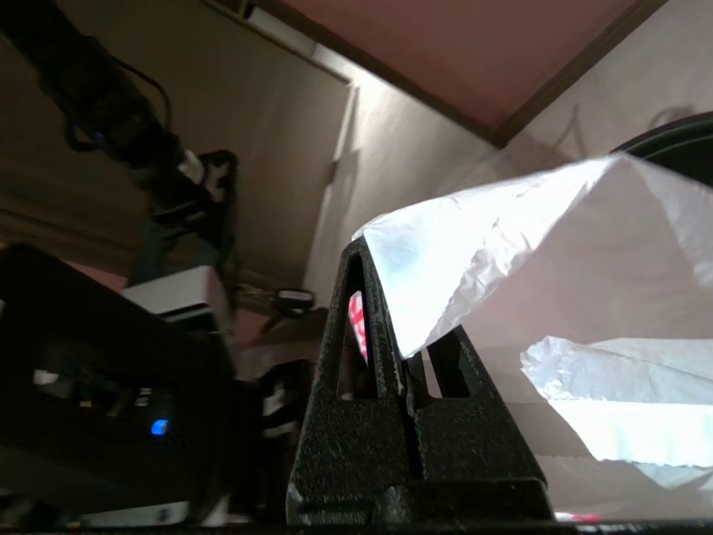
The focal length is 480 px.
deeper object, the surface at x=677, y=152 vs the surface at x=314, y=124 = The surface at x=314, y=124
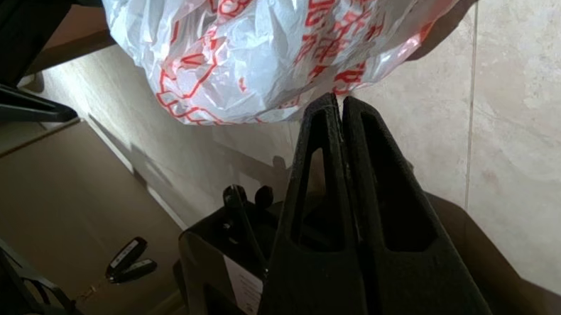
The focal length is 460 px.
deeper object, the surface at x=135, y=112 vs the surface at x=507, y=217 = The surface at x=135, y=112
